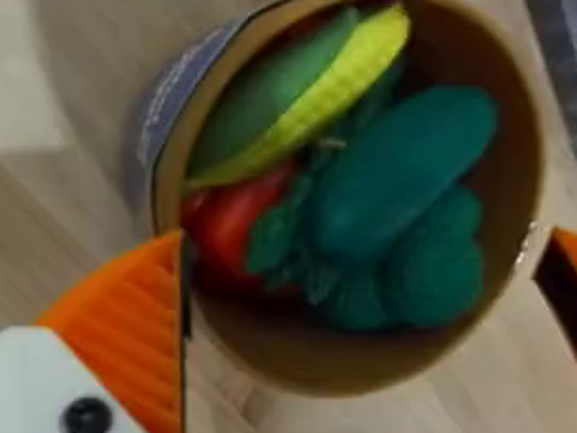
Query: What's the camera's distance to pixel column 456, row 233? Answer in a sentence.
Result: Relative to the camera, pixel column 456, row 233 sits at a depth of 242 mm.
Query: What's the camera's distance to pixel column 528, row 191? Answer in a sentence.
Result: Relative to the camera, pixel column 528, row 191 sits at a depth of 259 mm.
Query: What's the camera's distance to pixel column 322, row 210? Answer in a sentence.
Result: Relative to the camera, pixel column 322, row 210 sits at a depth of 224 mm.
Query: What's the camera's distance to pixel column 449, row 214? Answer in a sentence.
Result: Relative to the camera, pixel column 449, row 214 sits at a depth of 243 mm.
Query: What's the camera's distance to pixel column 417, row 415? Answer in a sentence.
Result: Relative to the camera, pixel column 417, row 415 sits at a depth of 390 mm.
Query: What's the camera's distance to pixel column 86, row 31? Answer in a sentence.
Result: Relative to the camera, pixel column 86, row 31 sits at a depth of 260 mm.
